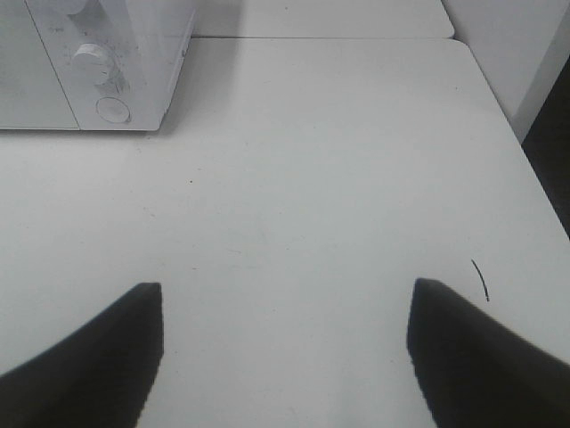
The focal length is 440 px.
[request] is the spot at (276, 202) behind the spot at (239, 379) depth-wise
a) No
b) Yes
[reply] b) Yes
[request] How far is the round button @ (112, 109) from where the picture was taken?
a) 31 centimeters
b) 49 centimeters
[reply] b) 49 centimeters
[request] How far away does the spot at (443, 95) sit from the point where this was shot?
a) 59 centimeters
b) 36 centimeters
[reply] a) 59 centimeters
